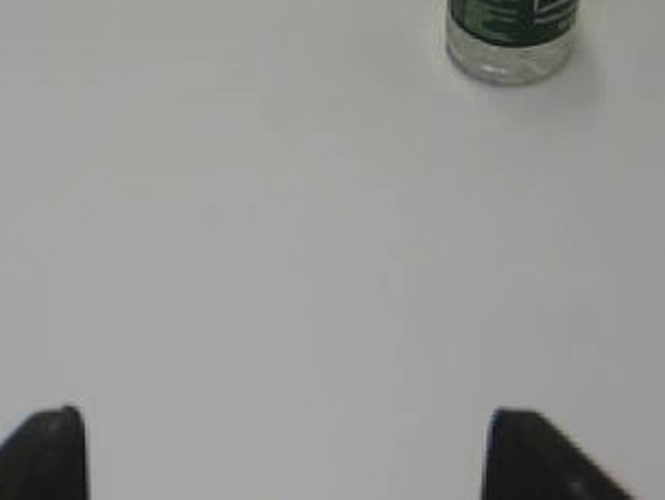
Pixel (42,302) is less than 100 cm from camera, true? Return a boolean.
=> True
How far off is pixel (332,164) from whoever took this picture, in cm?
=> 47.3 cm
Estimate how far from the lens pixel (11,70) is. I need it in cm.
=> 51.2 cm
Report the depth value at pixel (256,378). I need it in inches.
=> 15.9 in
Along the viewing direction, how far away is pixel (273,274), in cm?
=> 43.5 cm
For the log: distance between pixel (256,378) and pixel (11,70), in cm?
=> 21.6 cm
